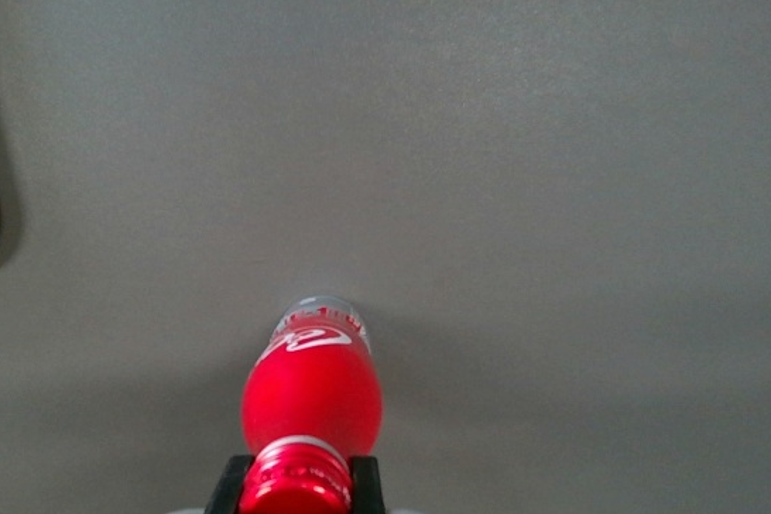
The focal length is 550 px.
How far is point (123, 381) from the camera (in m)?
0.311
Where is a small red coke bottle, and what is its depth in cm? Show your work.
Pixel: (312, 405)
Edges: (245, 435), (375, 439)
Size in the image = sqrt((375 - 245)^2 + (439 - 435)^2) = 130 px
Actual size: about 4.1 cm
Depth = focal length * actual size / size in the image = 550 * 4.1 / 130 = 17.3 cm
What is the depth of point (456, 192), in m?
0.293
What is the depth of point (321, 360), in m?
0.179
